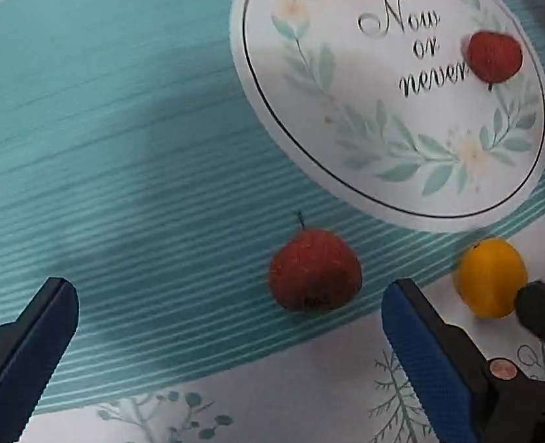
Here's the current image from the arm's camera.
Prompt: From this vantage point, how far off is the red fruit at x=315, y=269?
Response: Somewhere near 13.9 cm.

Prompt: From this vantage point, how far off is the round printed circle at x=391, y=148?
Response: Somewhere near 18.3 cm.

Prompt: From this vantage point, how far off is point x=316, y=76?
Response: Somewhere near 18.6 cm.

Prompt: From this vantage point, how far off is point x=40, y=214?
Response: Somewhere near 15.6 cm.

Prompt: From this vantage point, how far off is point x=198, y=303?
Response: Somewhere near 15.8 cm.

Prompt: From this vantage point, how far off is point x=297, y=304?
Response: Somewhere near 14.4 cm.

